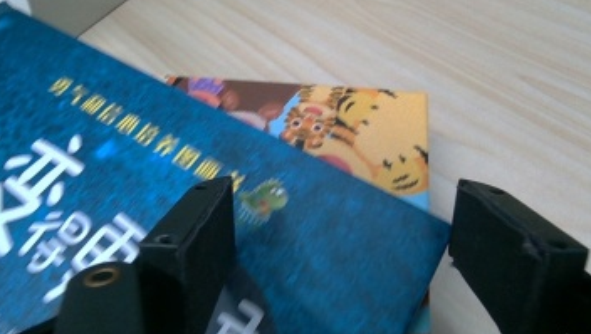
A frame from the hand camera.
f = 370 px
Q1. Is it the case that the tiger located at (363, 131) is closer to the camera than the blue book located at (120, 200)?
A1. No

